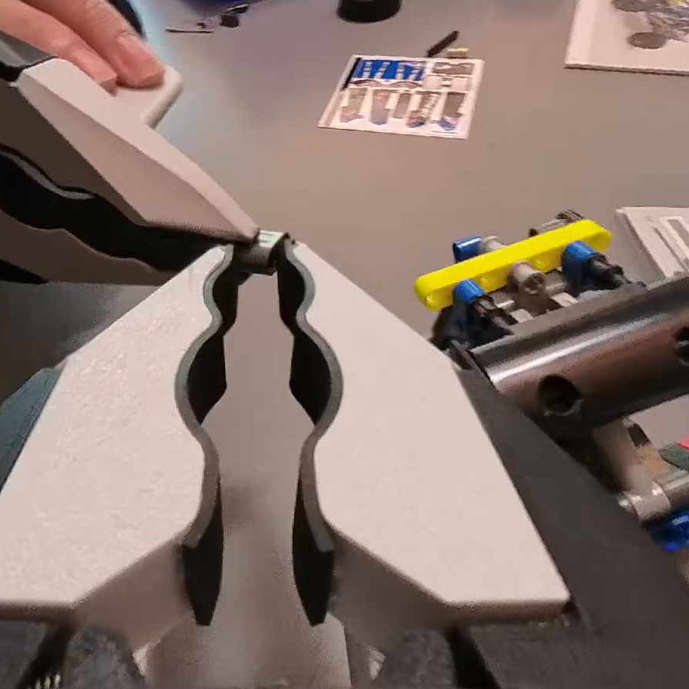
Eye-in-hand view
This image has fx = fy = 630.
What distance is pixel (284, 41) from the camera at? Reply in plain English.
Approximately 0.409 metres.
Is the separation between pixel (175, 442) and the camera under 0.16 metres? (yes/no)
yes
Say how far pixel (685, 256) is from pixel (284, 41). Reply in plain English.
approx 0.284 metres
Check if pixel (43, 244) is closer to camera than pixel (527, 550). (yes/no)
no
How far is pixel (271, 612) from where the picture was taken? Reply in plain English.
0.181 metres.
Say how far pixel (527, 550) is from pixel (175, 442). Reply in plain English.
They're about 0.043 metres apart.
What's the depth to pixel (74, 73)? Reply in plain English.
I'd say 0.138 metres.
